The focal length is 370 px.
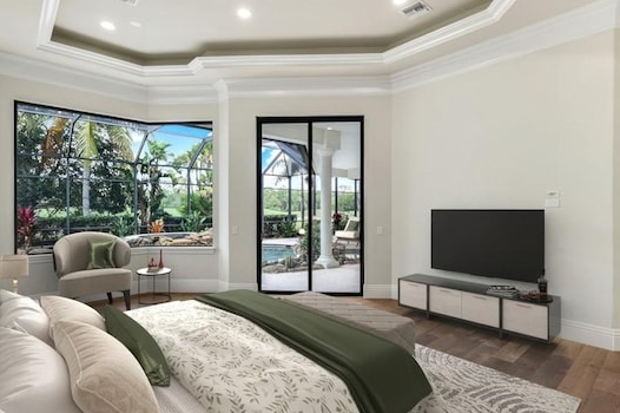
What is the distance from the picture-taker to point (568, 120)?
3.65 meters

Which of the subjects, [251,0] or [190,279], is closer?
[251,0]

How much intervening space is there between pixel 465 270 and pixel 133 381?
3865 millimetres

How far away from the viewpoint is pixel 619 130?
3.36 m

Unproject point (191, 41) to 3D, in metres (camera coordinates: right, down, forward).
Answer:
(-1.46, -2.02, 4.66)

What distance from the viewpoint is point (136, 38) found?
454cm

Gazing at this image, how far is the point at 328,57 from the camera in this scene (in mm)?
4610

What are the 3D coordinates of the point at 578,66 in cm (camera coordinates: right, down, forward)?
(257, -133, 361)

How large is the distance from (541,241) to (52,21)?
208 inches

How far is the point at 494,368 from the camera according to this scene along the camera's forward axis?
2.95 metres

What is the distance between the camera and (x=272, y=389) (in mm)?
1518

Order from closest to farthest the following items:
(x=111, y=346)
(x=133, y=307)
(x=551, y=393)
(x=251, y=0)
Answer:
(x=111, y=346) → (x=551, y=393) → (x=251, y=0) → (x=133, y=307)

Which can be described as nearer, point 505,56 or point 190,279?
point 505,56

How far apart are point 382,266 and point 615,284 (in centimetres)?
257

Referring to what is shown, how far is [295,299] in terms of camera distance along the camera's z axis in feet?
9.82

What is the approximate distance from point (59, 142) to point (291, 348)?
469cm

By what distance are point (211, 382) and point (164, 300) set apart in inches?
158

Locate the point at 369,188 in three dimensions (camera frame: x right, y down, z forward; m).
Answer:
(0.84, -0.25, 5.26)

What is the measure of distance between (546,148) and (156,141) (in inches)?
205

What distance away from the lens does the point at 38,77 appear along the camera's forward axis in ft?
15.4

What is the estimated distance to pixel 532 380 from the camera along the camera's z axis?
108 inches

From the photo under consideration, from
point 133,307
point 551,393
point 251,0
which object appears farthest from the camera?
point 133,307

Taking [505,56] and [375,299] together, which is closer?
[505,56]
